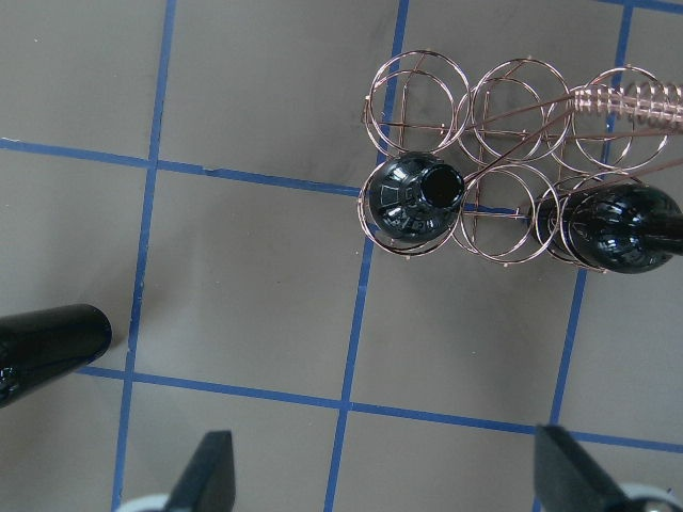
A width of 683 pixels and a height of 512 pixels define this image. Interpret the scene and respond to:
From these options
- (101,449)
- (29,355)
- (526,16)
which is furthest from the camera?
(101,449)

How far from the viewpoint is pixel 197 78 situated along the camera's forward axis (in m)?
0.524

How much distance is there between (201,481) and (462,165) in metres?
0.472

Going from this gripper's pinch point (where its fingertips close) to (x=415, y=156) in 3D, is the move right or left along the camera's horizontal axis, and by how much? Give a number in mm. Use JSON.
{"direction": "right", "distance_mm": 41}

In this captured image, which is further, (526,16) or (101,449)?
(101,449)

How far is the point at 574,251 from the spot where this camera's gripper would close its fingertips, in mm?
328

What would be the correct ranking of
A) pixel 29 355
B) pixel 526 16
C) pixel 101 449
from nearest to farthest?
pixel 29 355 → pixel 526 16 → pixel 101 449

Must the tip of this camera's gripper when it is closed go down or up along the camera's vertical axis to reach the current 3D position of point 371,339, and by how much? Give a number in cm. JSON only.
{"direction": "down", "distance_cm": 3.7}

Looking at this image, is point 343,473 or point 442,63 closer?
point 442,63

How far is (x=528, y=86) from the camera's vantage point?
52.0cm

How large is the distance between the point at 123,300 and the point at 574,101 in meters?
0.491

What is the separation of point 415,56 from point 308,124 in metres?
0.134

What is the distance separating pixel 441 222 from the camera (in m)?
0.370

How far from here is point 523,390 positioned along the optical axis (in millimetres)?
555

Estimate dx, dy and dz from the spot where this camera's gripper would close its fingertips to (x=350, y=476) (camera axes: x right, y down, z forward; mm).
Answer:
(-8, 196, 405)

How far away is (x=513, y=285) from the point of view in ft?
1.786

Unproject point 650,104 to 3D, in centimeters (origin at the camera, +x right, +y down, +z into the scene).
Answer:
(13.2, -6.5, 21.4)

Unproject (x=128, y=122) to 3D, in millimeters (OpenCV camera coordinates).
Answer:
(-235, -140, 528)

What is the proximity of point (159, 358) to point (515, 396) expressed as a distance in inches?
15.85

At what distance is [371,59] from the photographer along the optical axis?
0.523m

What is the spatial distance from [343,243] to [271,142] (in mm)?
134

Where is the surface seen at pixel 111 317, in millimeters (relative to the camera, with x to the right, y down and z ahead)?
(-262, 72, 547)

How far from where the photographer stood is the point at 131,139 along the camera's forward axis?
530mm

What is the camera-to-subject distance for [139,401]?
21.88 inches

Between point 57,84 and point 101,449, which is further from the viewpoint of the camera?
point 101,449

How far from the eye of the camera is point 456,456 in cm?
56.2

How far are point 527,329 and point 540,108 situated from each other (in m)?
0.241
